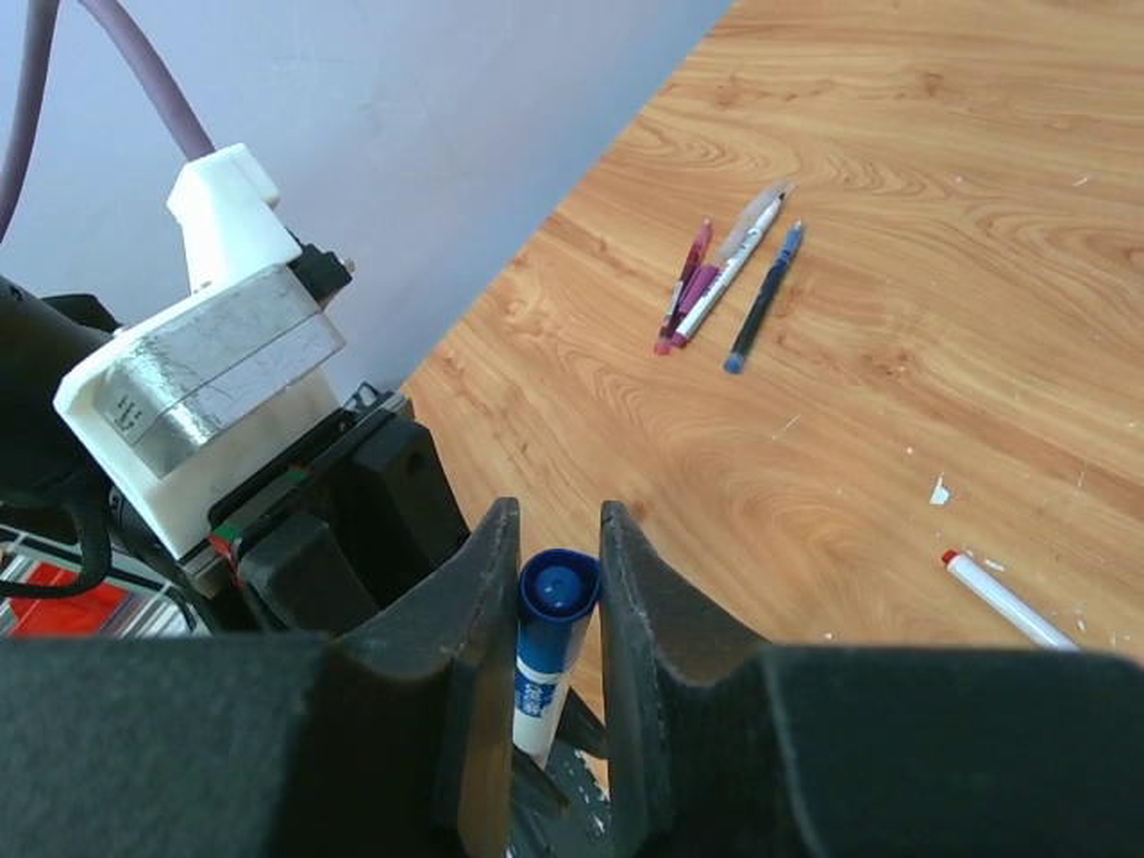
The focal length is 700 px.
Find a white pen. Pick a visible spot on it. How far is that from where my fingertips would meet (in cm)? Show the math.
Where the fingertips would meet: at (536, 516), depth ≈ 14.9 cm
White pen: at (740, 242), depth ≈ 49.8 cm
Ahead = object depth - fingertip depth = 49.8 - 14.9 = 34.9 cm
Right of the fingertips ≈ 13.1 cm
Down from the fingertips ≈ -15.0 cm
Straight-line distance = √(ahead² + right² + down²) = √(34.9² + 13.1² + (-15.0)²) = 40.2 cm
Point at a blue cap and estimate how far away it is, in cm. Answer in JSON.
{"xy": [558, 580], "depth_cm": 13.2}
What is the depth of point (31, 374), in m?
0.180
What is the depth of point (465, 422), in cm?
60.6
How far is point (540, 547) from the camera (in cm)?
47.7
